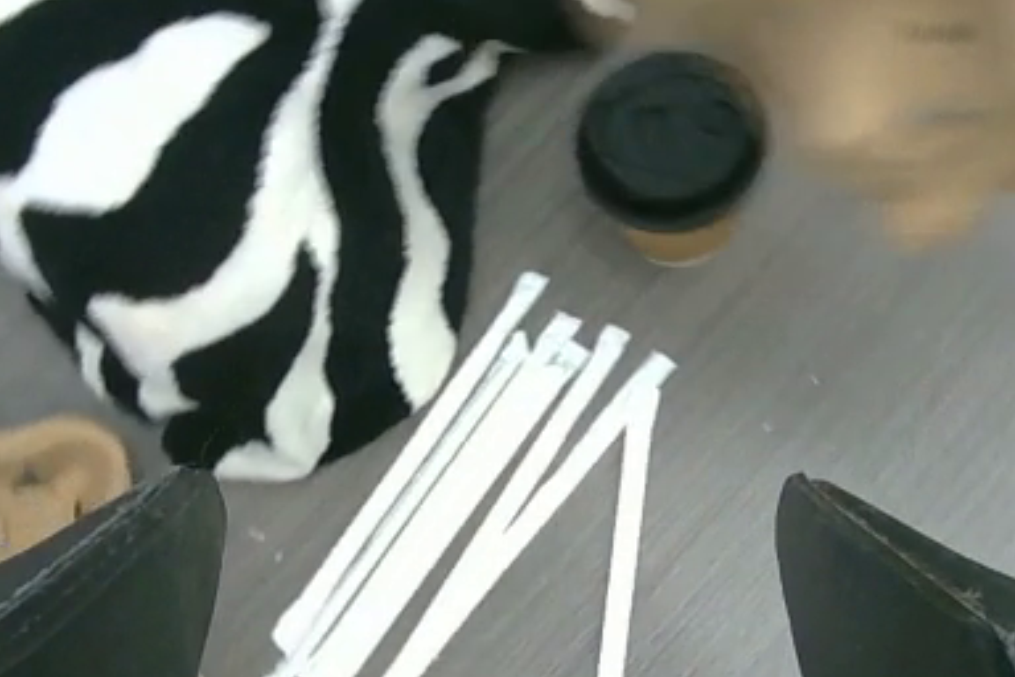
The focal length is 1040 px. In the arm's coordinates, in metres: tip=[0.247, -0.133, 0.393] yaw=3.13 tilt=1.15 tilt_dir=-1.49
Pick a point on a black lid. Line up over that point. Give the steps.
Black lid: pixel (672, 125)
Spot straight below the gripper: (655, 598)
Gap right in the picture ≈ 0.021 m
Gap up in the picture ≈ 0.201 m
Picture right, in the arm's axes = (cos(yaw), sin(yaw)) = (cos(3.13), sin(3.13)) = (-1.000, 0.012)
Picture up, in the arm's axes = (-sin(yaw), cos(yaw)) = (-0.012, -1.000)
Move = gap right · picture right + gap up · picture up = 0.021 · (-1.000, 0.012) + 0.201 · (-0.012, -1.000) = (-0.023, -0.201) m
Goal = tip + move = (0.247, -0.133) + (-0.023, -0.201) = (0.224, -0.334) m
Length of the move = √((-0.023)² + (-0.201)²) = 0.202 m
Lined up before the move (within 0.02 m)? 0.202 ≥ 0.02, so no
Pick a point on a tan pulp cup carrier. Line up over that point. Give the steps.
Tan pulp cup carrier: pixel (974, 11)
Spot straight below the gripper: (655, 598)
Gap right in the picture ≈ 0.082 m
Gap up in the picture ≈ 0.091 m
Picture right, in the arm's axes = (cos(yaw), sin(yaw)) = (cos(3.13), sin(3.13)) = (-1.000, 0.012)
Picture up, in the arm's axes = (-sin(yaw), cos(yaw)) = (-0.012, -1.000)
Move = gap right · picture right + gap up · picture up = 0.082 · (-1.000, 0.012) + 0.091 · (-0.012, -1.000) = (-0.083, -0.090) m
Goal = tip + move = (0.247, -0.133) + (-0.083, -0.090) = (0.164, -0.223) m
Length of the move = √((-0.083)² + (-0.090)²) = 0.122 m
Lined up before the move (within 0.02 m)? 0.122 ≥ 0.02, so no
